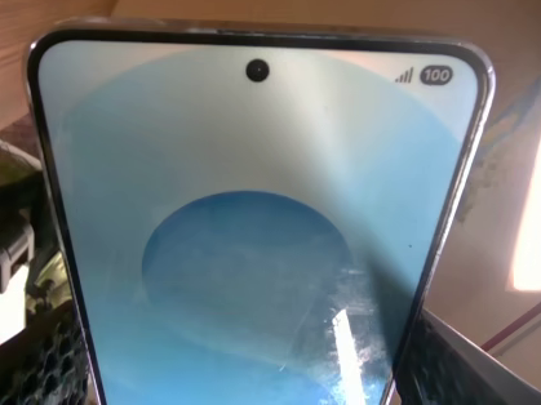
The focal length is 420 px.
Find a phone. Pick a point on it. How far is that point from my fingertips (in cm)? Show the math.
Where the fingertips would meet: pixel (241, 322), depth ≈ 9.5 cm
Phone: pixel (258, 151), depth ≈ 7.1 cm
Forward = object depth - fingertip depth = 7.1 - 9.5 = -2.4 cm
Right of the fingertips ≈ 0.3 cm
Down from the fingertips ≈ -3.8 cm
Straight-line distance = √(forward² + right² + down²) = √((-2.4)² + 0.3² + (-3.8)²) = 4.5 cm
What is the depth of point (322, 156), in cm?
7.1
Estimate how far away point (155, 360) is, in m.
0.09
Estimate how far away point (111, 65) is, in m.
0.07
